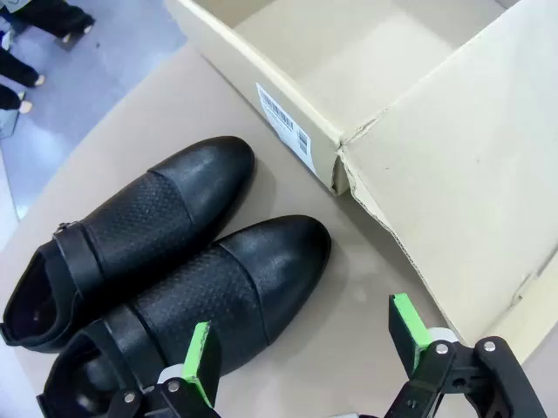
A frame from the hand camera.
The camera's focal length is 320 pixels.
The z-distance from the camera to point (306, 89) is 11 inches.
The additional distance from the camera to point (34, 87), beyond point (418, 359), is 61 inches.
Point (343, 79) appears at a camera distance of 11 inches.
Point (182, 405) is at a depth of 3 inches.
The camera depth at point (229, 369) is 9 inches.
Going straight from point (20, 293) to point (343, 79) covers 13 inches.
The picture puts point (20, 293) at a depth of 7 inches.
